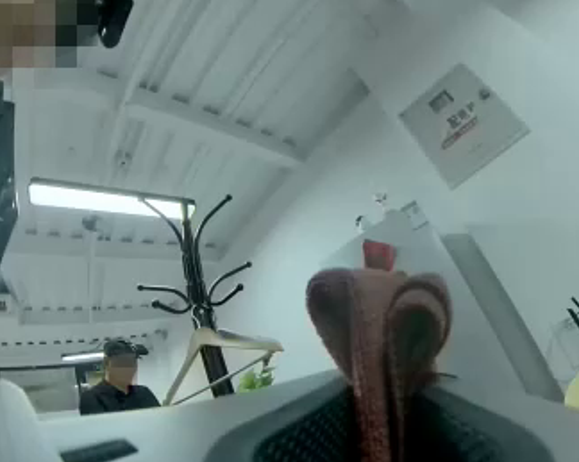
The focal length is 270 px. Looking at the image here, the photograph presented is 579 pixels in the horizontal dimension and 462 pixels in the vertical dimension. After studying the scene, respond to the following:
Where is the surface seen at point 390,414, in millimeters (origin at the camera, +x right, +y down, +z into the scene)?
(30, 62, 75)

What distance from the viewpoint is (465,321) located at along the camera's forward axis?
2.446ft

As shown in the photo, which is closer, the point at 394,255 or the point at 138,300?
the point at 394,255

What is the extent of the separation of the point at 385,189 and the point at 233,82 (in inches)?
50.86

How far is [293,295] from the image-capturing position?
2.274 meters

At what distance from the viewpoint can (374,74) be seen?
5.170 feet

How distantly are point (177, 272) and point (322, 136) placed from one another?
244.3 cm

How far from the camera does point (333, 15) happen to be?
4.961 feet

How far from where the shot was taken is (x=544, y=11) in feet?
2.860

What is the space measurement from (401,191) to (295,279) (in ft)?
3.789

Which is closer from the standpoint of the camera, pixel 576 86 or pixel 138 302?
pixel 576 86

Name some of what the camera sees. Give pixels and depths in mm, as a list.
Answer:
- cloth (379, 402): 76 mm

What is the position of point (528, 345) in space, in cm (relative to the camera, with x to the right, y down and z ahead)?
(110.9, 58.1, 89.1)

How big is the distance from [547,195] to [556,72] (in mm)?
638

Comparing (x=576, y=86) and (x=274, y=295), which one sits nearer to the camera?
(x=576, y=86)

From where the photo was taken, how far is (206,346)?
69.9 centimetres

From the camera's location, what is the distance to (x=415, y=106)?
51.86 inches

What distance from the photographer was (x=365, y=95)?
1.907 metres
